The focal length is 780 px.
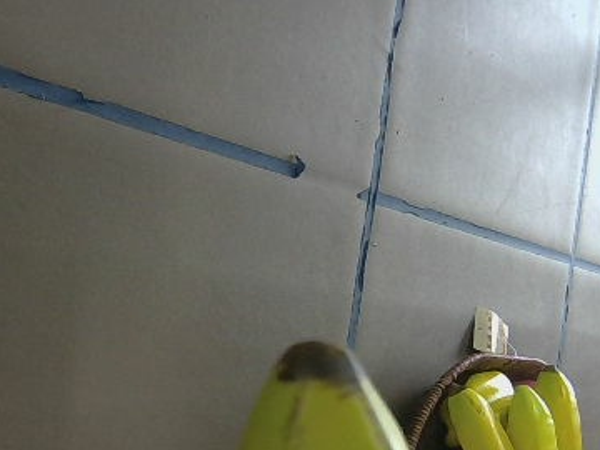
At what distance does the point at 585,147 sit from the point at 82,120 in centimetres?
68.6

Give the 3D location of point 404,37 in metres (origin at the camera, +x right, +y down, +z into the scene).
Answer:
(0.084, -0.152, 0.637)

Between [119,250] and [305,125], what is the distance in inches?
7.01

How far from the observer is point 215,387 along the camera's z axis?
0.497 metres

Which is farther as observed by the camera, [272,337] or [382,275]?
[382,275]

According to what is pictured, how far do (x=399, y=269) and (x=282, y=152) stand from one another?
172 millimetres

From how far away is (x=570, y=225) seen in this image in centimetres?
90.9

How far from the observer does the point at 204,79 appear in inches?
18.78

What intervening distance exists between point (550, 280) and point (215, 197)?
1.685 ft

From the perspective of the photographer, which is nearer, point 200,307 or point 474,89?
point 200,307

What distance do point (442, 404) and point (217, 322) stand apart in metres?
0.245

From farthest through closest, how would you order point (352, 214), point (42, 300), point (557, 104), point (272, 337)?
point (557, 104) → point (352, 214) → point (272, 337) → point (42, 300)

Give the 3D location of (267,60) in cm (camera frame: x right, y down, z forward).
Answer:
(-2.2, -10.9, 51.8)

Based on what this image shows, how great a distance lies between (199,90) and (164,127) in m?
0.036

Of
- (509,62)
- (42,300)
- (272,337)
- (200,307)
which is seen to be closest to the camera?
(42,300)

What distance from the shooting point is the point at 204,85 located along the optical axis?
1.566 ft

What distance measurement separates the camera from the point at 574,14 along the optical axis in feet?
2.887

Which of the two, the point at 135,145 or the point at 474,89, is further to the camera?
the point at 474,89

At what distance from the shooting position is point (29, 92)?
38.9 centimetres

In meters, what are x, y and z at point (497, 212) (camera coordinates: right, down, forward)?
(0.193, -0.012, 0.771)

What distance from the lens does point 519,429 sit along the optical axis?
0.630 metres

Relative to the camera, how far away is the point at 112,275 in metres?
0.433

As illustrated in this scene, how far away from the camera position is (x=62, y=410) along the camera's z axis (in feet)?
1.352
